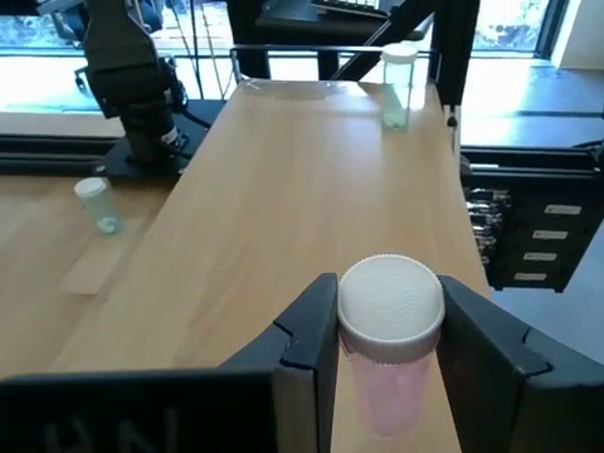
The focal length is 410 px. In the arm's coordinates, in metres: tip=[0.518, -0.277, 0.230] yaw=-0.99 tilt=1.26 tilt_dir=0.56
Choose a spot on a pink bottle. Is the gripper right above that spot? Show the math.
Pink bottle: pixel (389, 340)
Where the gripper would land: (391, 301)
Offset right in the image ≈ -0.002 m
Offset up in the image ≈ -0.016 m
Image right, in the arm's axes = (cos(yaw), sin(yaw)) = (cos(-0.99), sin(-0.99)) = (0.549, -0.836)
Image up, in the arm's axes = (-sin(yaw), cos(yaw)) = (0.836, 0.549)
Move = offset right × image right + offset up × image up = -0.002 × (0.549, -0.836) + (-0.016) × (0.836, 0.549) = (-0.014, -0.007) m
New position = tip + move = (0.518, -0.277) + (-0.014, -0.007) = (0.504, -0.284) m
Length of the move = √((-0.014)² + (-0.007)²) = 0.016 m
Lined up (within 0.02 m)? 0.016 < 0.02, so yes
